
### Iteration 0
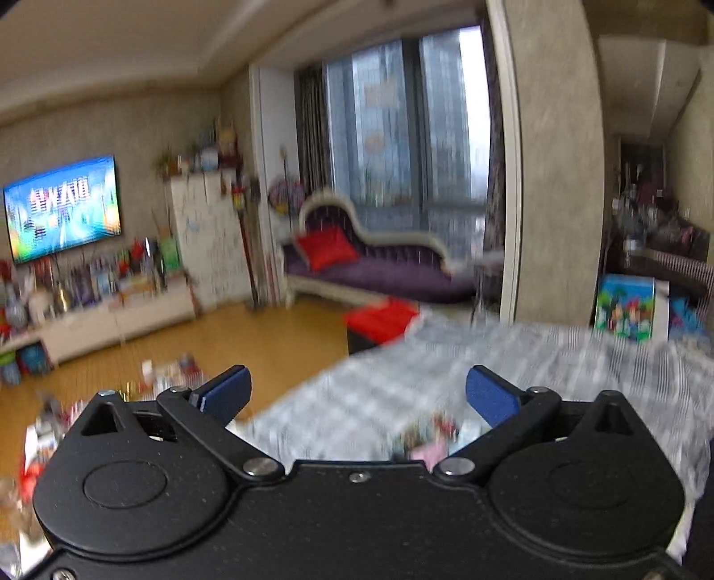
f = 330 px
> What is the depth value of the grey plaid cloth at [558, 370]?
0.9 metres

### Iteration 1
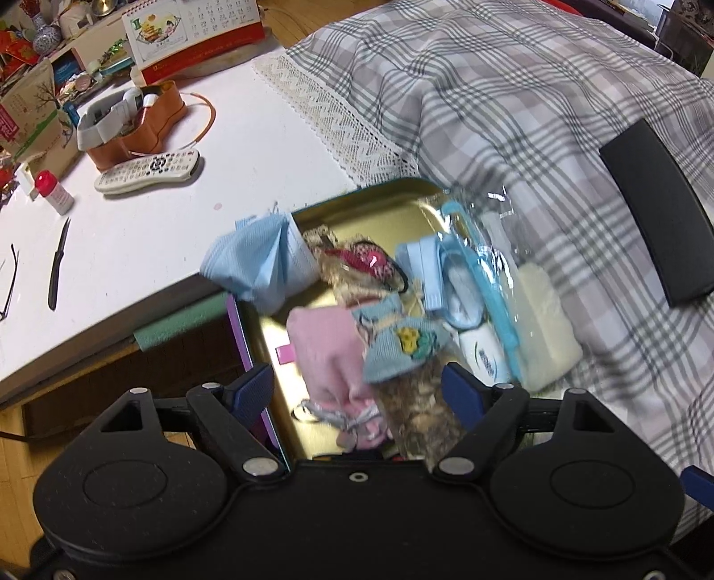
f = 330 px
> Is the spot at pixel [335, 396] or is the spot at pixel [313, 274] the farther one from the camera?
The spot at pixel [313, 274]
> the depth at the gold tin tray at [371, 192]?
0.3 metres

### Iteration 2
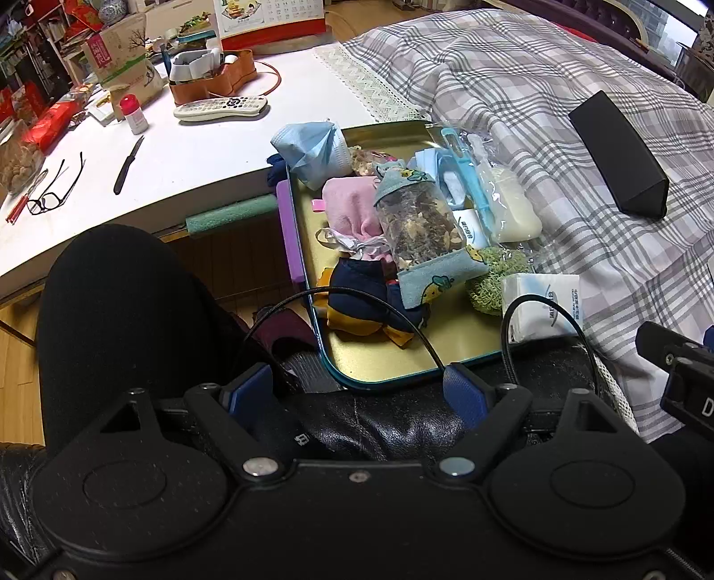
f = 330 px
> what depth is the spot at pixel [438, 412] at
0.2 metres
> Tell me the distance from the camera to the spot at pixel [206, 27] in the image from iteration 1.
0.4 metres
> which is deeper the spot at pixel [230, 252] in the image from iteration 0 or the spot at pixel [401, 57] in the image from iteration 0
The spot at pixel [230, 252] in the image from iteration 0
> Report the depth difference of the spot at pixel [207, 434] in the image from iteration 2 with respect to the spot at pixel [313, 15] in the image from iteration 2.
-0.5 metres
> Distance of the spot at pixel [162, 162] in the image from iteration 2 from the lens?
0.4 metres
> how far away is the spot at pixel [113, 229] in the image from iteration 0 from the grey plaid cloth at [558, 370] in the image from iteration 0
3.5 metres
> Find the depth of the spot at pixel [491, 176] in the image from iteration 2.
0.3 metres
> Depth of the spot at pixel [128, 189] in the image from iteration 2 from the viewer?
0.4 metres
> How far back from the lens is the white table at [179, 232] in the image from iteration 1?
0.3 metres
